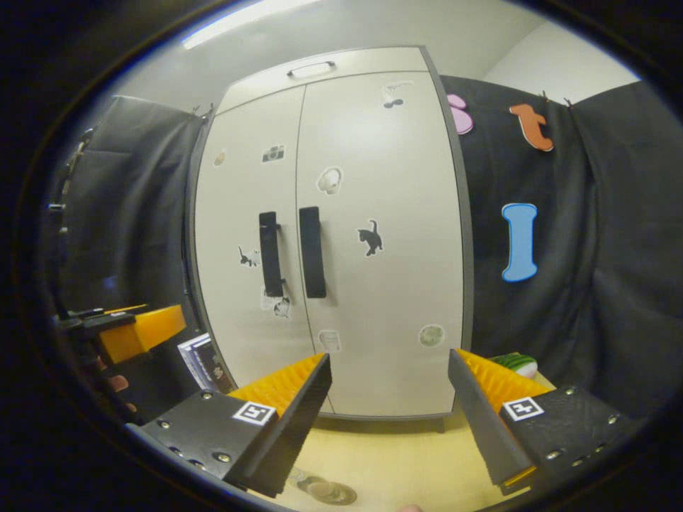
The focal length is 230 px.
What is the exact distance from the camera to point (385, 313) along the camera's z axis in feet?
1.100

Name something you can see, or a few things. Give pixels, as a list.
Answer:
- light wooden table (400, 455)

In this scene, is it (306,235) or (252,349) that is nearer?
(306,235)

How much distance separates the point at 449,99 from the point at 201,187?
83.8 centimetres

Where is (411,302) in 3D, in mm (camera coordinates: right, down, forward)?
(104, 80, 323)

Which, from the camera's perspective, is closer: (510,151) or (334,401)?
(334,401)

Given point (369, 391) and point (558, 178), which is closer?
point (369, 391)

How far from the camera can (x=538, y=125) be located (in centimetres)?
46.3

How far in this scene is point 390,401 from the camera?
0.354 metres

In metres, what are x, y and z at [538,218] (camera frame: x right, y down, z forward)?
(0.647, -0.153, 0.533)

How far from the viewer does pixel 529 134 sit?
1.598 feet

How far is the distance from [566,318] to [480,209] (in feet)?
2.080

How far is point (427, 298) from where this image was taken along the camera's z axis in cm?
31.6

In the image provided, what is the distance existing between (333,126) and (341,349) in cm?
43.1

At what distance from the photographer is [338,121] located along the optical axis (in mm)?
326

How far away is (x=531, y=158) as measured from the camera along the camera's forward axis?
1.663ft

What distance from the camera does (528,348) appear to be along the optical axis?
1.915ft

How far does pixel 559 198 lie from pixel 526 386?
0.851 meters
